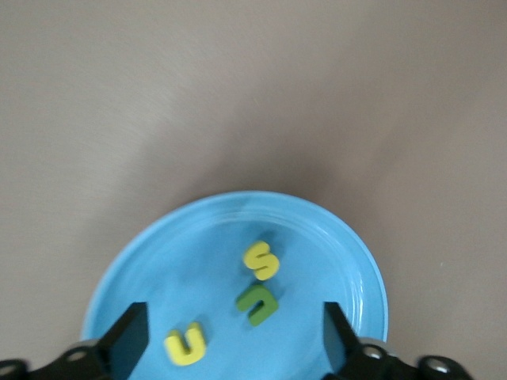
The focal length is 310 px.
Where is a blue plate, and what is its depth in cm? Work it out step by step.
Pixel: (182, 267)
Endpoints: (99, 285), (383, 285)
Size in the image = 383 − 99 = 284 px
Real size ≈ 18.2 cm
Distance = focal length × real size / size in the image = 310 × 18.2 / 284 = 19.9 cm
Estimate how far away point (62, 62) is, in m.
0.18
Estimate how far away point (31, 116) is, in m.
0.18
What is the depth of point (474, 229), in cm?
25.6
